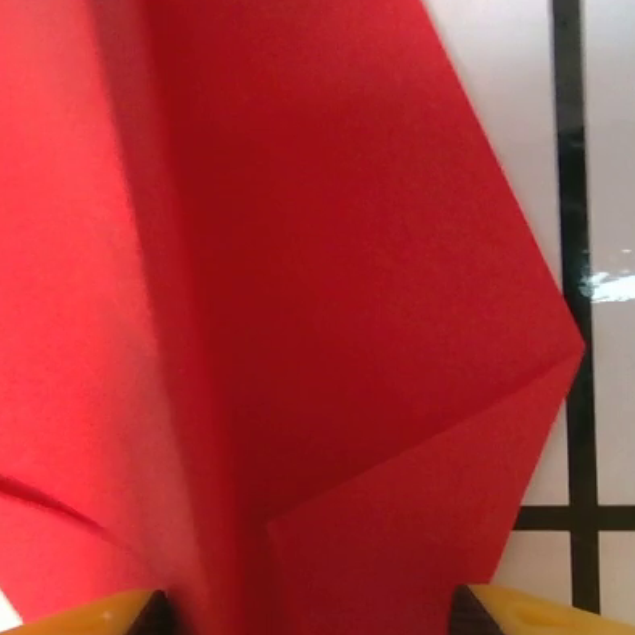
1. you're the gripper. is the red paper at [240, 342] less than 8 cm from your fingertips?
Yes
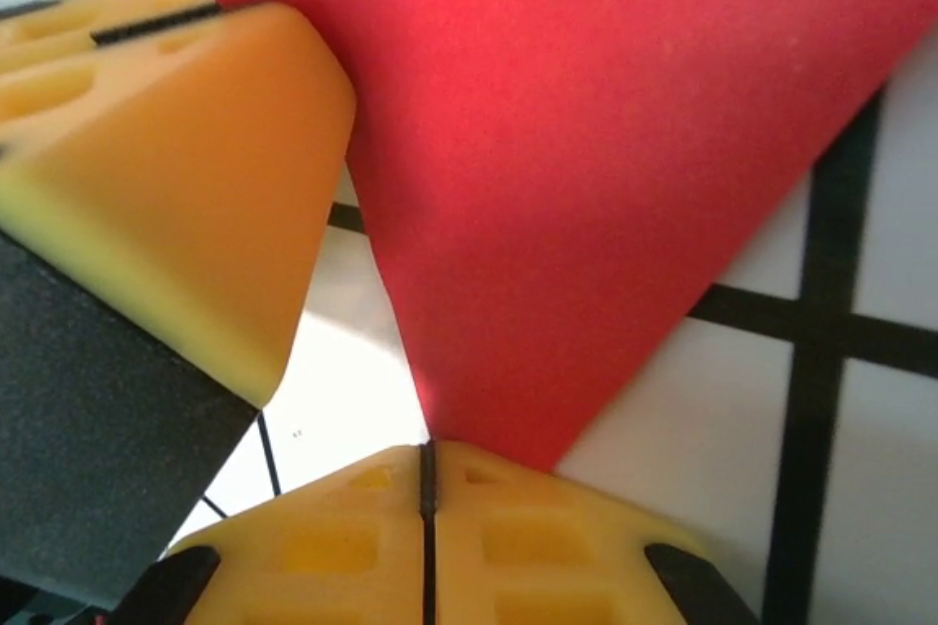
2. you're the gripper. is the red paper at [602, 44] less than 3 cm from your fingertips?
No
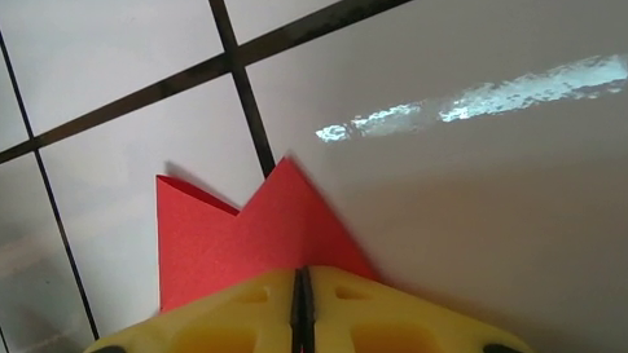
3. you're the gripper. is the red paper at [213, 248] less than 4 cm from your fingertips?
Yes
